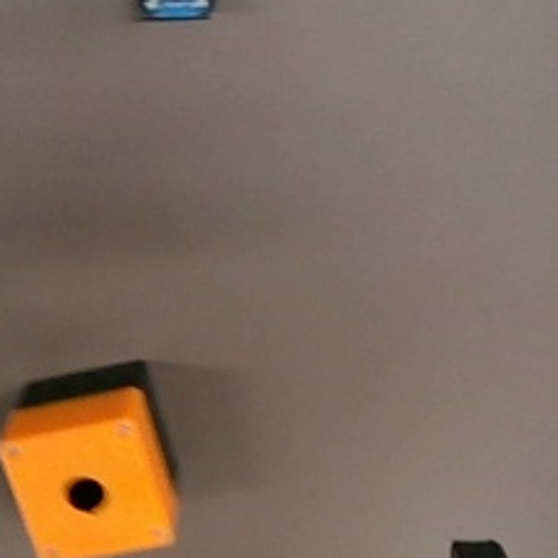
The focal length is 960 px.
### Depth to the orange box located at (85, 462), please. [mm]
approx. 488 mm

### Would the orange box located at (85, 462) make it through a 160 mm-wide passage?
yes

